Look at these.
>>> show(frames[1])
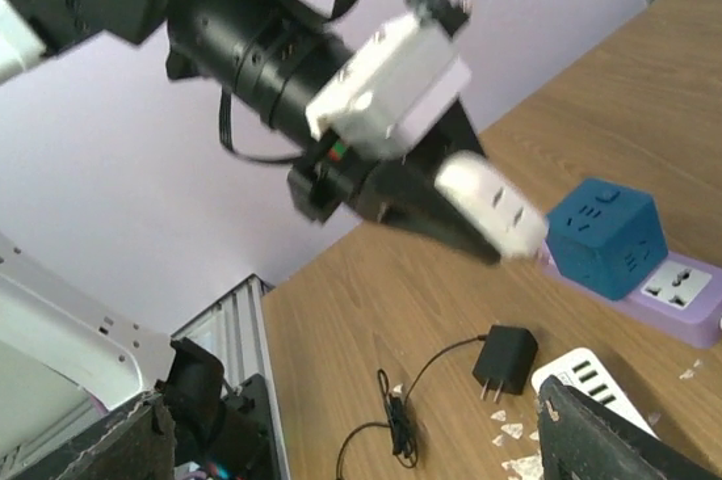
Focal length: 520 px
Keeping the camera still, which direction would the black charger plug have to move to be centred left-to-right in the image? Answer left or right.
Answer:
left
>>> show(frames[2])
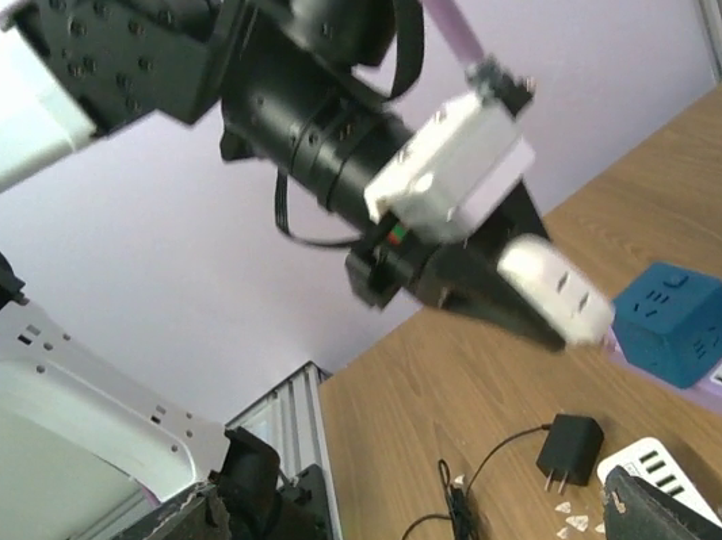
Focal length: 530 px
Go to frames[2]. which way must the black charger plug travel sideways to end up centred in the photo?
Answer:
left
